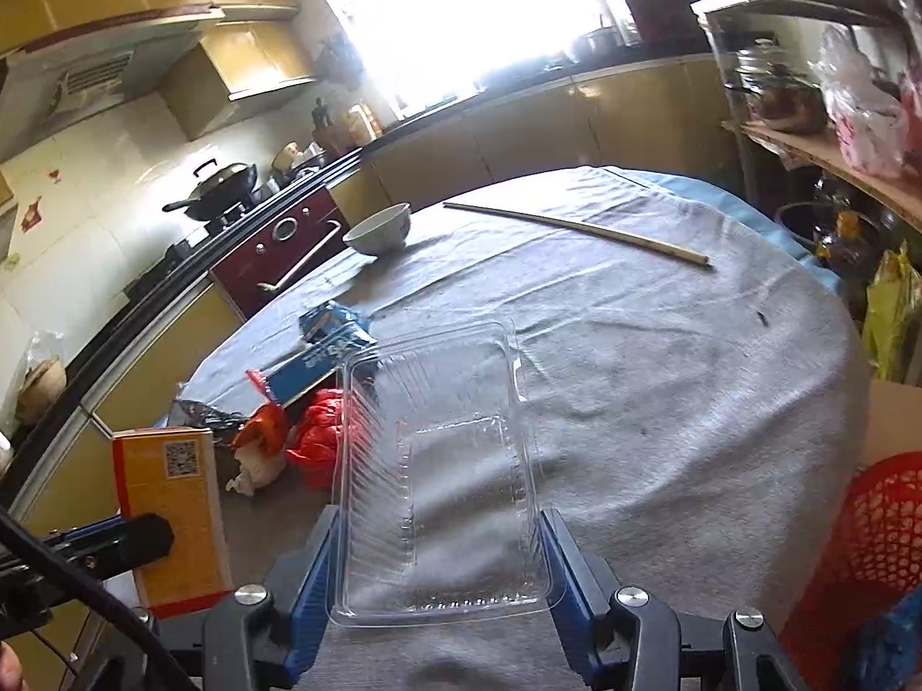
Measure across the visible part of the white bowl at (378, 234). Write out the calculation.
True span ≈ 9.7 cm
Edges: (352, 248), (410, 219)
Span in pixels = √((410 - 352)² + (248 - 219)²) = 65 px
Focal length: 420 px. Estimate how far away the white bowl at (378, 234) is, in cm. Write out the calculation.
Depth = focal length · true span / span in pixels = 420 · 9.7 / 65 = 62.7 cm
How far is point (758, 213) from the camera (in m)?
0.29
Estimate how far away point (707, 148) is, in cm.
102.8
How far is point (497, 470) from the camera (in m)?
0.23
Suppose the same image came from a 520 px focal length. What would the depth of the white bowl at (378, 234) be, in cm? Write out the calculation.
Depth = focal length · true span / span in pixels = 520 · 9.7 / 65 = 77.6 cm
